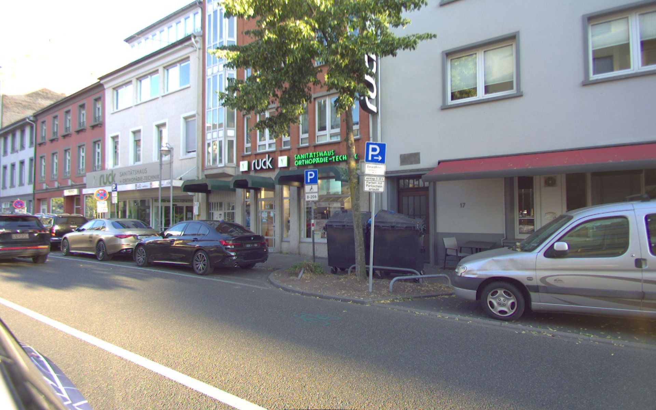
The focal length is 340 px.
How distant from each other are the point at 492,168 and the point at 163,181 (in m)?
13.7

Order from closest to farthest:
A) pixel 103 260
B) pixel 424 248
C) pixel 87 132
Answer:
pixel 424 248, pixel 103 260, pixel 87 132

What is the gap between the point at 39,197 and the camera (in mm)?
27254

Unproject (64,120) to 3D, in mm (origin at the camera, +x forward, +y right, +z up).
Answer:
(25199, -19092, 6013)

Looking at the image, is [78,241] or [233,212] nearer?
[78,241]

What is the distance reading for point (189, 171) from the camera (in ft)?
53.0

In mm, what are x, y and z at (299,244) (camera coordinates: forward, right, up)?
(12795, -868, -1494)

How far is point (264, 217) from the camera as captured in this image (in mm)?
13994

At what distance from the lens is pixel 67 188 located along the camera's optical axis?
24.3 meters

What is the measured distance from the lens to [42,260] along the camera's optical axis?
34.8ft

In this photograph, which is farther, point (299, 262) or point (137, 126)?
point (137, 126)

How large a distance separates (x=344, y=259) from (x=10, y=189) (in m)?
37.0

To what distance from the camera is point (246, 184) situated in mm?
13452

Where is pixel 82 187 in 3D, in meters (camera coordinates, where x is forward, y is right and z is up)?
(22.96, -16.17, 1.11)

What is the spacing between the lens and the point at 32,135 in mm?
29044

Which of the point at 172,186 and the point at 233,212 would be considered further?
the point at 233,212

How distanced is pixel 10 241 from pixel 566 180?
14.9 m

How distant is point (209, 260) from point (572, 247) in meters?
7.55

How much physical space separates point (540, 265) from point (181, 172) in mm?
16083

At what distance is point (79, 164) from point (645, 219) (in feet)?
94.4

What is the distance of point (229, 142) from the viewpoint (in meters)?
15.6

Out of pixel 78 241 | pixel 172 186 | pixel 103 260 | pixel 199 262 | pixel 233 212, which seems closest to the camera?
pixel 199 262

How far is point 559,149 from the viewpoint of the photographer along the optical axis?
836cm
